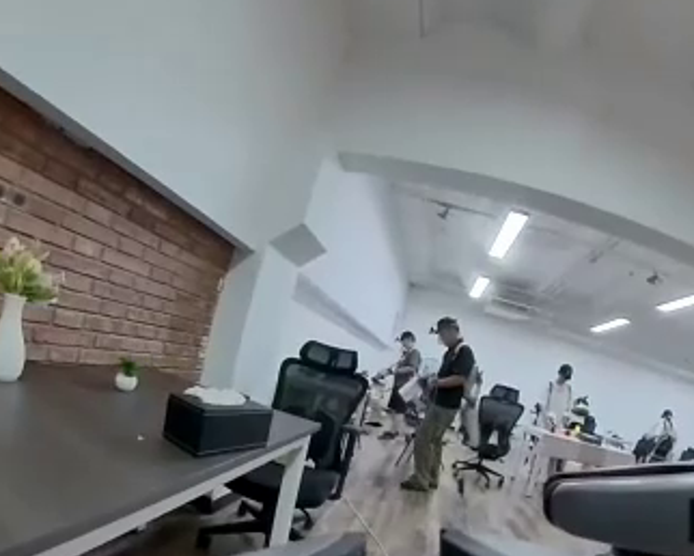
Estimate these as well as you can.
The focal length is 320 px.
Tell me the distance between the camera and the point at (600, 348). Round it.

about 4.0 m

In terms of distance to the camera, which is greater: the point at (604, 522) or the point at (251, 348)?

the point at (251, 348)

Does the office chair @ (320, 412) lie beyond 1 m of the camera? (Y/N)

Y

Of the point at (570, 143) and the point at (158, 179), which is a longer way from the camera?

the point at (570, 143)

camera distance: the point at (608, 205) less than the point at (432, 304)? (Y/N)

Y

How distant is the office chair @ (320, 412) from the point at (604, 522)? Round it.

about 1.7 m

